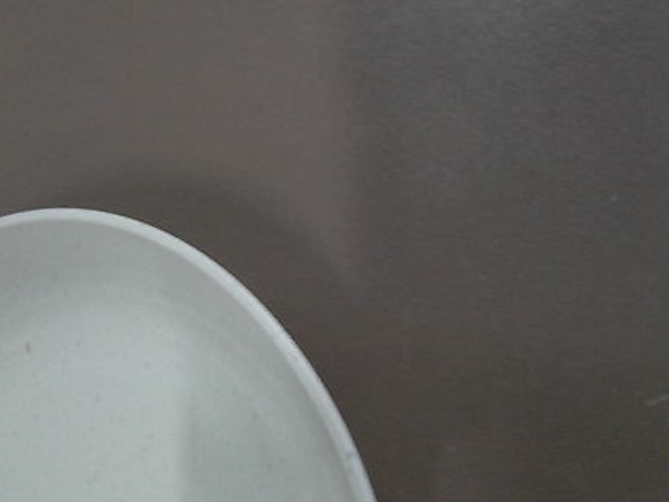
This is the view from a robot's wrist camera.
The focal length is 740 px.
sensor-to-point at (533, 180) distance:
20.1 centimeters
closer to camera (the point at (154, 361) vs the point at (55, 29)):
the point at (154, 361)
the point at (461, 108) depth estimate:
21.0 centimeters
depth reading for the point at (547, 202):
19.9 centimeters
range to the point at (389, 443):
19.9 centimeters
camera depth of the point at (358, 201):
21.3 centimeters
